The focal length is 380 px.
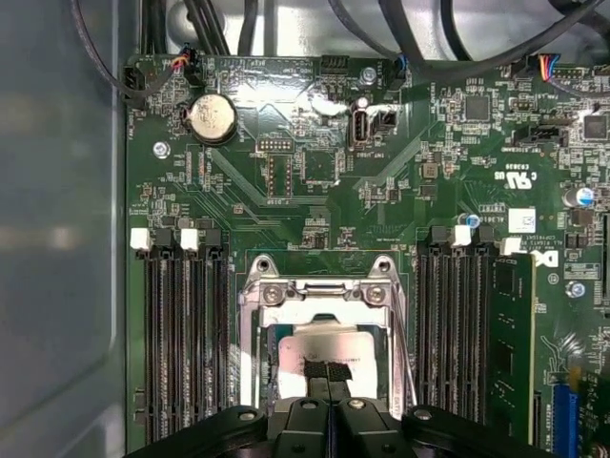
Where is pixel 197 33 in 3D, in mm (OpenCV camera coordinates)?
(-52, -98, 183)

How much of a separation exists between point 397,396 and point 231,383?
3.08 inches

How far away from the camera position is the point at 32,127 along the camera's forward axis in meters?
0.11

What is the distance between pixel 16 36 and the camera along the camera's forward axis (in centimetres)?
10.7

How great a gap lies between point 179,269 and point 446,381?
135mm

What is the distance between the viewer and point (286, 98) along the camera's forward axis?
17.5cm

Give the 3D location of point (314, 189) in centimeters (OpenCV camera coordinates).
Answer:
(0.5, -2.1, 17.6)

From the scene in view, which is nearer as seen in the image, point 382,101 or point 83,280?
point 83,280

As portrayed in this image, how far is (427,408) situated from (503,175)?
0.12m

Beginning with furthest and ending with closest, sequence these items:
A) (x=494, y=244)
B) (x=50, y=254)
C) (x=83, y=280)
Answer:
(x=494, y=244) → (x=83, y=280) → (x=50, y=254)

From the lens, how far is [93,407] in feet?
0.49

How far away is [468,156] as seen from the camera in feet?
0.58

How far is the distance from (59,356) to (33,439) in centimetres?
2.5

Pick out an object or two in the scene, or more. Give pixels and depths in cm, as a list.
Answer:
- cpu (360, 349): 16.8 cm

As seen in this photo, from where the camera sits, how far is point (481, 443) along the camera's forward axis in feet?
0.30

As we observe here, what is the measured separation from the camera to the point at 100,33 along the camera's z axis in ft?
0.50

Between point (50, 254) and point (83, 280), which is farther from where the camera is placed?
point (83, 280)

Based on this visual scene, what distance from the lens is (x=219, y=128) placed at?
0.550 ft
